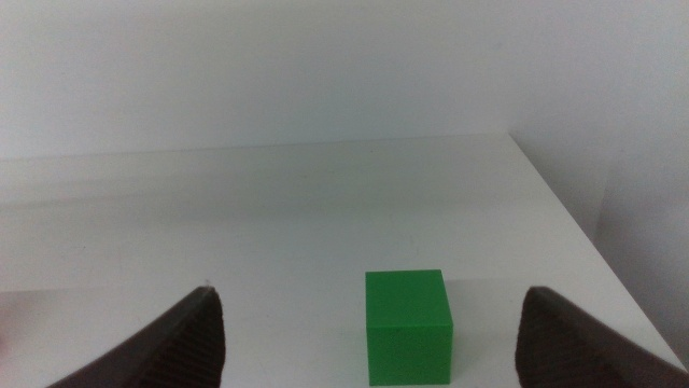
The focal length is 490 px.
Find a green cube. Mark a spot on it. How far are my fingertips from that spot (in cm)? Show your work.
Where the fingertips would meet: at (371, 322), depth ~ 11.9 cm
Green cube: at (407, 306), depth ~ 29.9 cm
Ahead = object depth - fingertip depth = 29.9 - 11.9 = 18.0 cm
Right of the fingertips ~ 3.2 cm
Down from the fingertips ~ 3.8 cm
Distance = sqrt(ahead**2 + right**2 + down**2) = sqrt(18.0**2 + 3.2**2 + 3.8**2) = 18.7 cm
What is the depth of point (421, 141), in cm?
64.2
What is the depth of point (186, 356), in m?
0.095
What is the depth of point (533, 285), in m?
0.398
